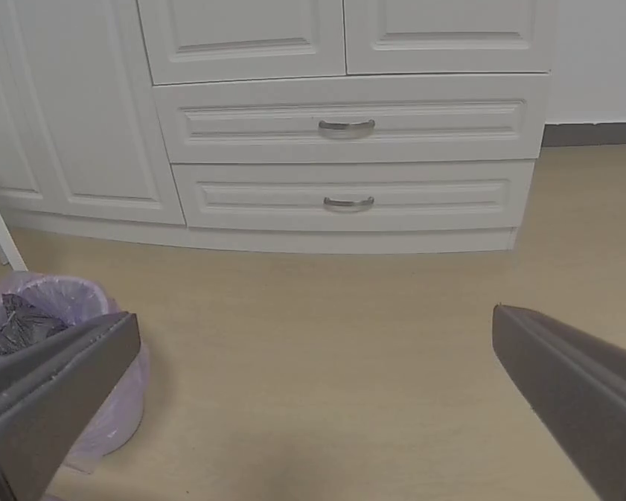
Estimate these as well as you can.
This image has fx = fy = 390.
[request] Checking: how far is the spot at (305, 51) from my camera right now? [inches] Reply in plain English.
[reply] Depth: 24.8 inches.
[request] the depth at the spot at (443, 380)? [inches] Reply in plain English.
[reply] Somewhere near 27.1 inches.
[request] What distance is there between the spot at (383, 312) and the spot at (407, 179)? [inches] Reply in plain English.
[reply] Straight line: 11.0 inches.
